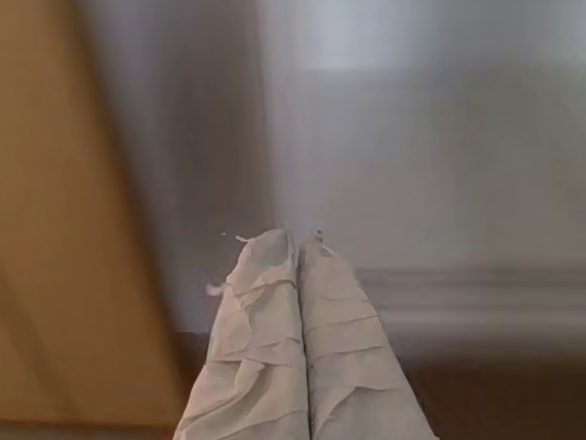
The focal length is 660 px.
- Less than 200 centimeters from the camera: is that where the point at 540,378 is? (yes/no)
- yes
- Quick sanity check: the point at 426,338 more than 120 centimeters out from the camera? (yes/no)
- no
- Camera distance of the point at 136,360? Round it. Answer in a sentence.
- The distance from the camera to the point at 136,360 is 70 centimeters.
